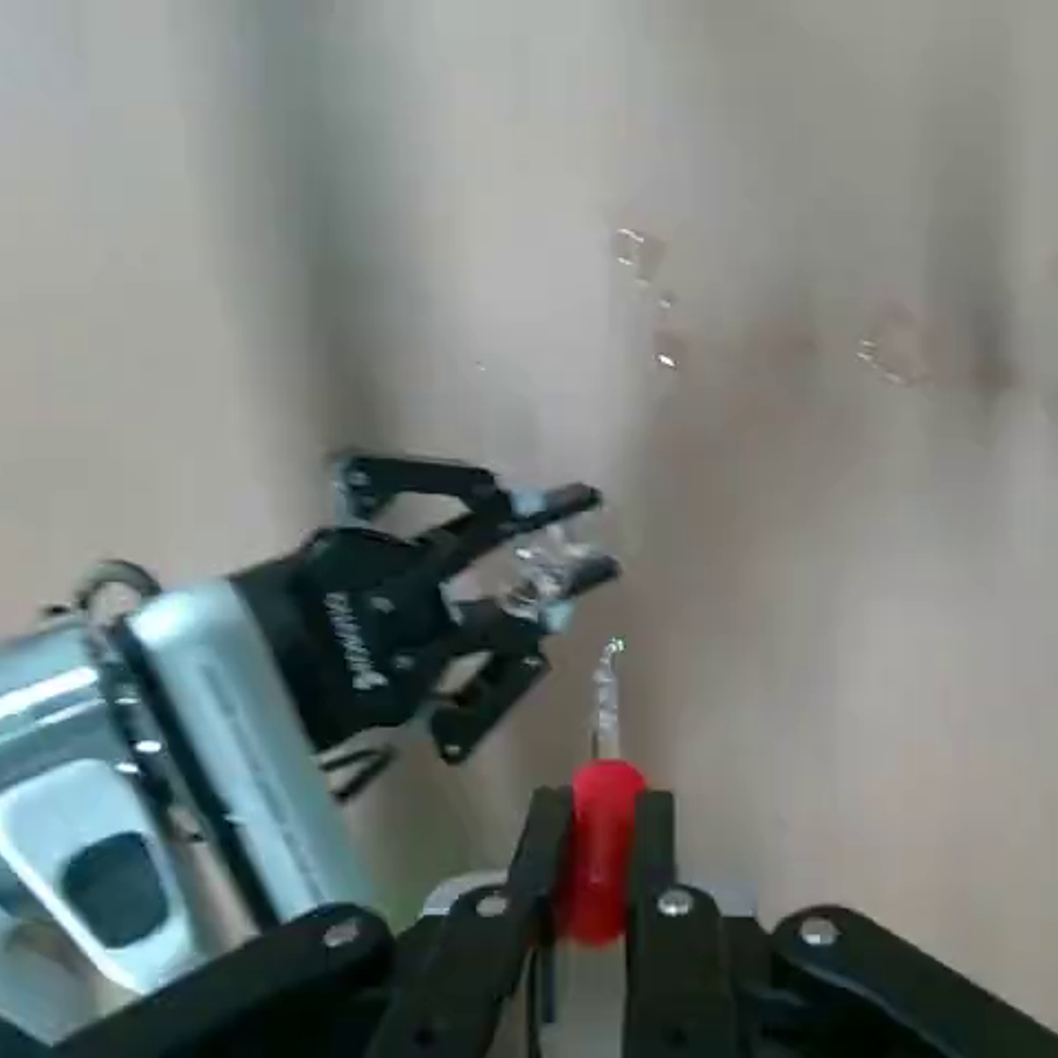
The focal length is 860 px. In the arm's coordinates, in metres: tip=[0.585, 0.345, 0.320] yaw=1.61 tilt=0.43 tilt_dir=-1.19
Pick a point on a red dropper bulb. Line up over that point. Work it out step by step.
Red dropper bulb: at (596, 849)
Spot straight below the gripper: (883, 492)
Gap right in the image ≈ 0.004 m
Gap up in the image ≈ 0.005 m (as if seen from straight overhead; perspective puts the point's pixel below the landing spot)
Image right, in the arm's axes = (cos(yaw), sin(yaw)) = (cos(1.61), sin(1.61)) = (-0.039, 0.999)
Image up, in the arm's axes = (-sin(yaw), cos(yaw)) = (-0.999, -0.039)
Move = gap right * image right + gap up * image up = 0.004 * (-0.039, 0.999) + 0.005 * (-0.999, -0.039) = (-0.005, 0.004) m
Goal = tip + move = (0.585, 0.345) + (-0.005, 0.004) = (0.580, 0.349) m
Length of the move = sqrt((-0.005)^2 + 0.004^2) = 0.006 m
Lined up already (within 0.02 m)? 0.006 < 0.02, so yes
